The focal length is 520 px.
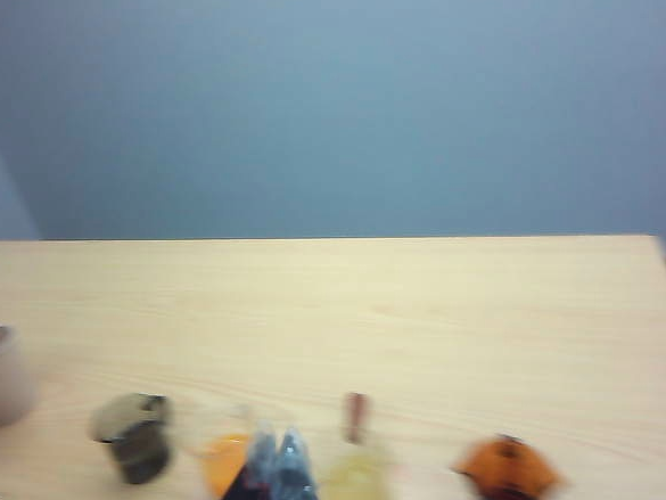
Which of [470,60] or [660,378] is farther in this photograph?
[470,60]

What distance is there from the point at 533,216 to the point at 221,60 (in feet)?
3.644

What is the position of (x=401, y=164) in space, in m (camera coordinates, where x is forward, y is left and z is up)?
(1.674, -0.221, 0.277)

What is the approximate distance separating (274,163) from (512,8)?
850mm

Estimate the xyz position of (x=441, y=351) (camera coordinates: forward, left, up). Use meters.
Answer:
(0.574, -0.119, -0.112)

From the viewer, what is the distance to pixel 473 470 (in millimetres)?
373

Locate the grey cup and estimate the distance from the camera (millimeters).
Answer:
[132, 437], 461 millimeters

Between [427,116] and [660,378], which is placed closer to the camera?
[660,378]

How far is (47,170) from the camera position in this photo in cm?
204.5

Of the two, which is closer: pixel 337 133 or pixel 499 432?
pixel 499 432

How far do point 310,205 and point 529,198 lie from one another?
0.728 m

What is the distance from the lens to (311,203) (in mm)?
1819

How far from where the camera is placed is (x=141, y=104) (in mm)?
1751

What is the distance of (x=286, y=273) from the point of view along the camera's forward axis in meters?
0.775

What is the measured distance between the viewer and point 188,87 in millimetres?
1678

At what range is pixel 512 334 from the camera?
582 mm

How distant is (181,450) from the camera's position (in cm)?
51.0

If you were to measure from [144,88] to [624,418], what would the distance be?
1677 mm
